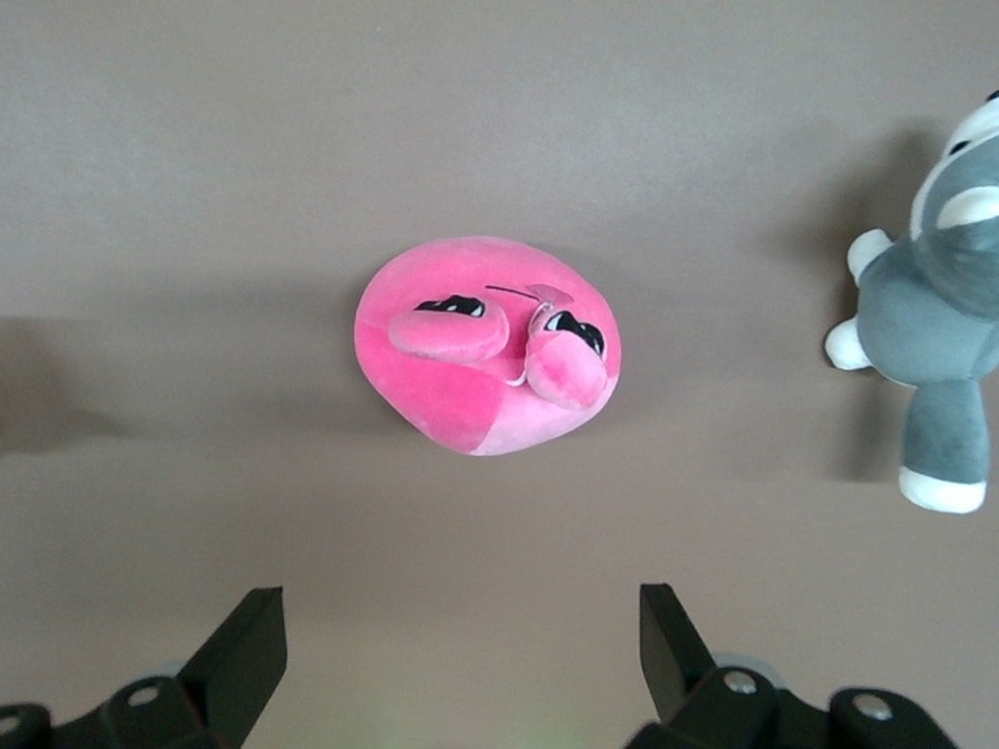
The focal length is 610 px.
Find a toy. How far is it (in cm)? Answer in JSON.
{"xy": [487, 342], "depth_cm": 30.3}
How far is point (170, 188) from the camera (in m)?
0.472
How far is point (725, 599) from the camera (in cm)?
56.3
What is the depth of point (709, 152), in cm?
46.3
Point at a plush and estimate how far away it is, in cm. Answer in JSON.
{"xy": [924, 326], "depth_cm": 41.3}
